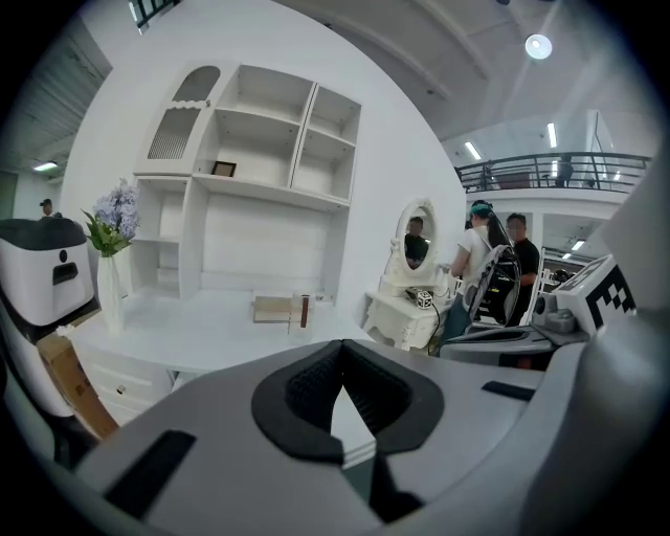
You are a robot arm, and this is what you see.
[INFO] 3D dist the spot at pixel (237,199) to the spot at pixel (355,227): 28.2 in
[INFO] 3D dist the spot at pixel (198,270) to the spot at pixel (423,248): 68.0 in
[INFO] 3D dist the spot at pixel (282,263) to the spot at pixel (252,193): 15.5 in
